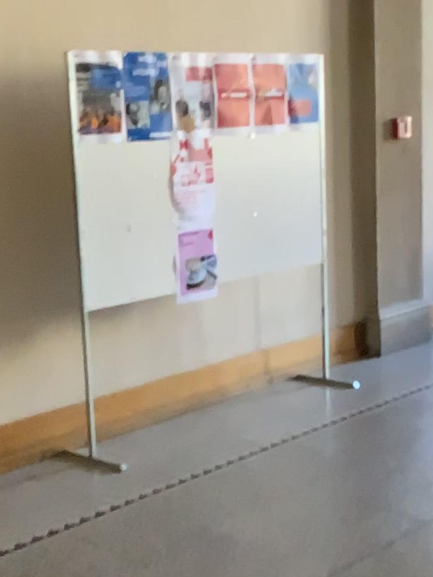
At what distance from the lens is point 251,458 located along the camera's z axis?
4.56 meters

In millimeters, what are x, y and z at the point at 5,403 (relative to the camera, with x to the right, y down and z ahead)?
(-1002, 548, 4611)

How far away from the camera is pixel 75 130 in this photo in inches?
176

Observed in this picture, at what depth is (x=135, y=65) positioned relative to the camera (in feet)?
15.4

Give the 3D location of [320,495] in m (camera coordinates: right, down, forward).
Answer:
(0.43, 0.86, 4.11)

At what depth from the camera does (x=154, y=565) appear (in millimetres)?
3511

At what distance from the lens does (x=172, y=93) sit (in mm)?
4847

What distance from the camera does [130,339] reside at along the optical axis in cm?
493

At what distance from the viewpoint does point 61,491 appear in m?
4.24

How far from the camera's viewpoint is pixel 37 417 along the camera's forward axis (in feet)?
15.5

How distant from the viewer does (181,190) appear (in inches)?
193
